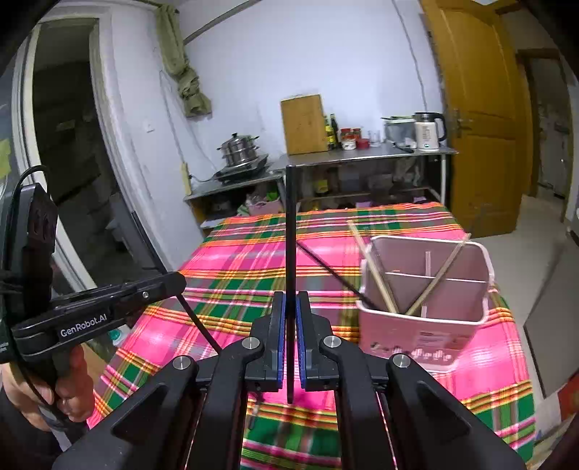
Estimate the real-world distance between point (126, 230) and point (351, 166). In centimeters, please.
205.0 cm
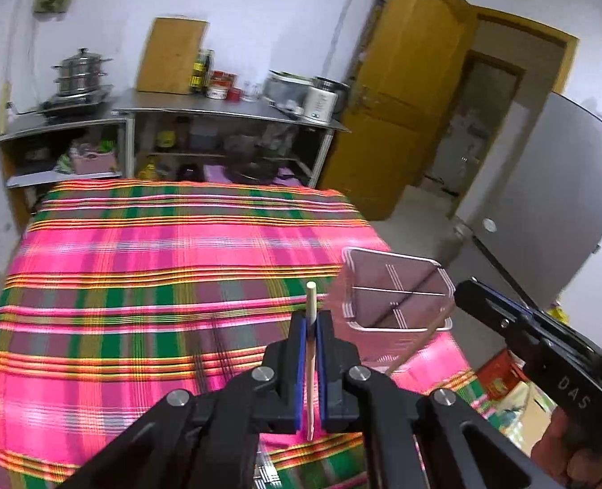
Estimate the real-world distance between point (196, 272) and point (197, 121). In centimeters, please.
126.4 cm
